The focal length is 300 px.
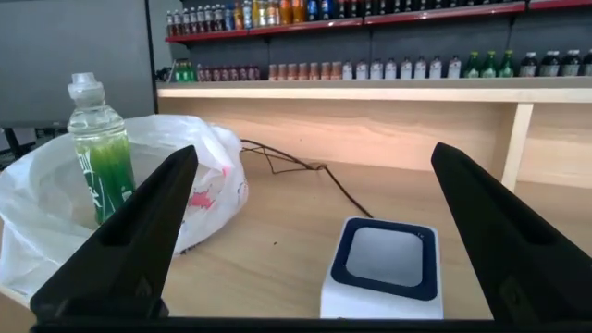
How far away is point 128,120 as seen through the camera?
496mm

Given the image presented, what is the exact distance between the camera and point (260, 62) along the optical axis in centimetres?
221.3

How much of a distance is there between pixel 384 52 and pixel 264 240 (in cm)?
175.3

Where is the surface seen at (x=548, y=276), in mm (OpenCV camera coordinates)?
(55, 23, 66)

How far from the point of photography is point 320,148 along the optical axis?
0.671m

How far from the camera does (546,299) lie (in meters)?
0.066

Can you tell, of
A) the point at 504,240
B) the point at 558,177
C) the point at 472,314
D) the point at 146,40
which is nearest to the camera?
the point at 504,240

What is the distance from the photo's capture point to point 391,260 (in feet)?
0.891

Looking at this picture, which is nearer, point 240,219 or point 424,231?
point 424,231

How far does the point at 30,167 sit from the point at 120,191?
4.23 inches

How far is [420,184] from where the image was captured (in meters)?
0.537

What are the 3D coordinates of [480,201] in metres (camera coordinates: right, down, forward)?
(0.056, 0.010, 0.091)

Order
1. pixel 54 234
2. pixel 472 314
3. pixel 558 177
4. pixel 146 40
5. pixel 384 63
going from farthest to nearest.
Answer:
pixel 384 63 → pixel 146 40 → pixel 558 177 → pixel 54 234 → pixel 472 314

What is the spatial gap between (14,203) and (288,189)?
381 millimetres

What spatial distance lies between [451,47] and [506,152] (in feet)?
5.050

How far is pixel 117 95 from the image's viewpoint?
0.684 meters

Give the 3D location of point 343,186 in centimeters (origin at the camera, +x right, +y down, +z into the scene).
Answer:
(9.0, 3.4, 55.2)

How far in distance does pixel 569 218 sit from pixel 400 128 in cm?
27.8

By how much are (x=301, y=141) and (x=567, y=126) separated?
457mm

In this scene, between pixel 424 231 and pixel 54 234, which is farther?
pixel 54 234

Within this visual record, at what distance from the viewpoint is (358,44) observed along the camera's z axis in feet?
6.250

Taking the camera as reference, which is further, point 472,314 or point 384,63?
point 384,63

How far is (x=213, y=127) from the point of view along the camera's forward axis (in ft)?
1.710
